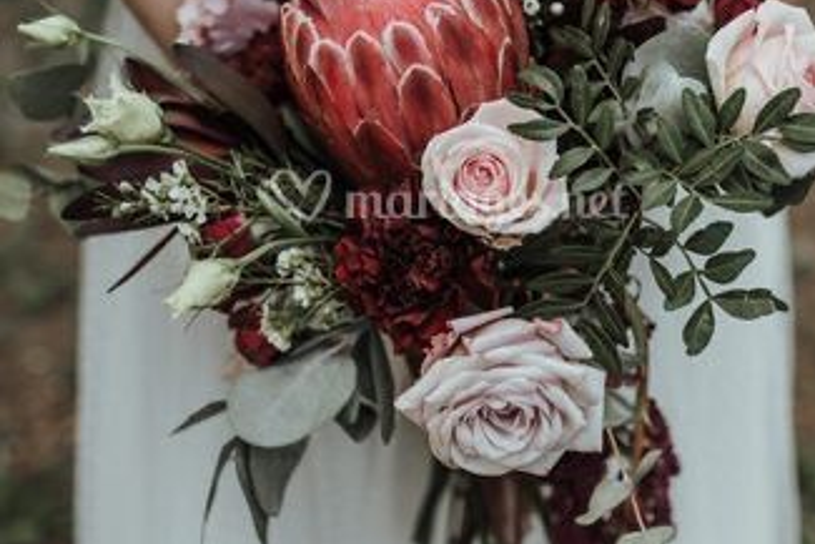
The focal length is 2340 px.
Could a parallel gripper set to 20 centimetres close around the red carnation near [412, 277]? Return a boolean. True
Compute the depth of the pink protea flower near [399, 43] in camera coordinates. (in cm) About 92.1 centimetres.
